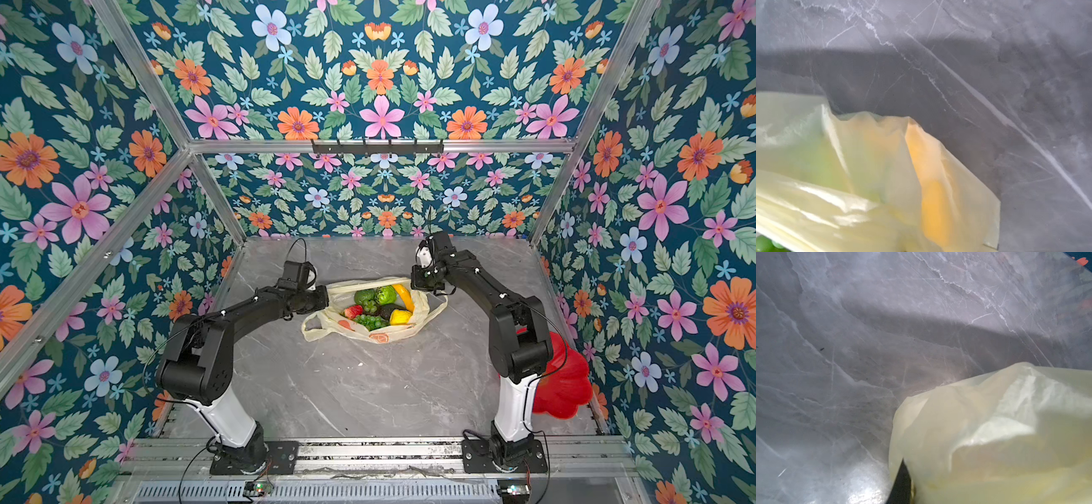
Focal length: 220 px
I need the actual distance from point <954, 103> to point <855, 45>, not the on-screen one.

4.8in

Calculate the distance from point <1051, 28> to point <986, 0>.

2.1in

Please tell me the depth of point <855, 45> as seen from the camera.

9.4in

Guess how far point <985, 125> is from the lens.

7.5in

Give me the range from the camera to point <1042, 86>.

7.1in

